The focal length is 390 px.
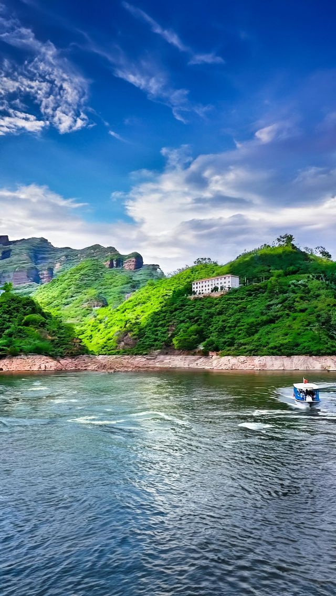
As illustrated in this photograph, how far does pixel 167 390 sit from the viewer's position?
239ft

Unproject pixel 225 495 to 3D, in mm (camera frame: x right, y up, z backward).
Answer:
(3586, -12345, -24562)

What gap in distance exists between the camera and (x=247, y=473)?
92.9ft

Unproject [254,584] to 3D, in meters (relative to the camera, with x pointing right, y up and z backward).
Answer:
(3.46, -11.45, -15.70)

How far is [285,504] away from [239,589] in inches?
341

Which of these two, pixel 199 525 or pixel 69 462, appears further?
pixel 69 462

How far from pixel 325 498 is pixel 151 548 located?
1131cm

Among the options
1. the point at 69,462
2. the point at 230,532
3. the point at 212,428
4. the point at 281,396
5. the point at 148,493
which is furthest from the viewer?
the point at 281,396

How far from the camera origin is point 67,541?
1928cm

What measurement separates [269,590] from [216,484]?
36.9ft

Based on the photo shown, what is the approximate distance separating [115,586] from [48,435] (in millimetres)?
26268

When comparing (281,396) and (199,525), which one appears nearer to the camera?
(199,525)

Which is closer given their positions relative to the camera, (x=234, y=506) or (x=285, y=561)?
(x=285, y=561)

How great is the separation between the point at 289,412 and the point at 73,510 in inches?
1372

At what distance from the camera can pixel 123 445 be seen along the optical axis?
36438 mm

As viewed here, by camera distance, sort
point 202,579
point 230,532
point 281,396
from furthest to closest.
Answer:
1. point 281,396
2. point 230,532
3. point 202,579

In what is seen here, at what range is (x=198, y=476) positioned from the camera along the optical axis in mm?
27891

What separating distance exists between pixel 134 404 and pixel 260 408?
18301 mm

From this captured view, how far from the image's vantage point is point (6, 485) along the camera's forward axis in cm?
2658

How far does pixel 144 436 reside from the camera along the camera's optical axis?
3953cm

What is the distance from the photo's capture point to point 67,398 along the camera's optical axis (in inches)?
2581

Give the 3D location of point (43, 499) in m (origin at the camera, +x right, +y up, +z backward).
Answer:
(-7.68, -12.41, -24.25)

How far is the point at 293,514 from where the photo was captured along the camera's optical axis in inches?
856
